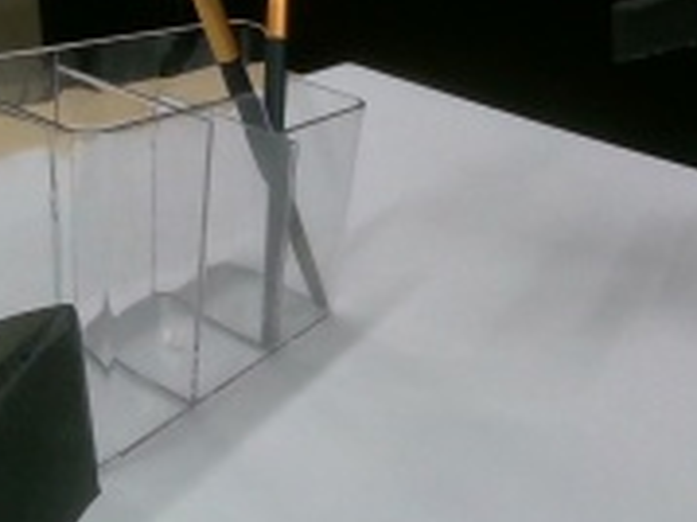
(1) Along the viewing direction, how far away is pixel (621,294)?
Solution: I'd say 38.3 centimetres.
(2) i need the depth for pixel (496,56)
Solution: About 116.1 centimetres.
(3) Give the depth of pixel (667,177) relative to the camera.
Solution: Maybe 53.8 centimetres.
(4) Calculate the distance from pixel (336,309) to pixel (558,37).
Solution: I'd say 85.5 centimetres.
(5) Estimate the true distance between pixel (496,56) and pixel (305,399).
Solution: Around 95.9 centimetres, point to point.
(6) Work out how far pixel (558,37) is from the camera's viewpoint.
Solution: 108.7 centimetres.
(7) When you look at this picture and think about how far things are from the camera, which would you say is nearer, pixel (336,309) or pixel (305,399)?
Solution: Pixel (305,399) is nearer.
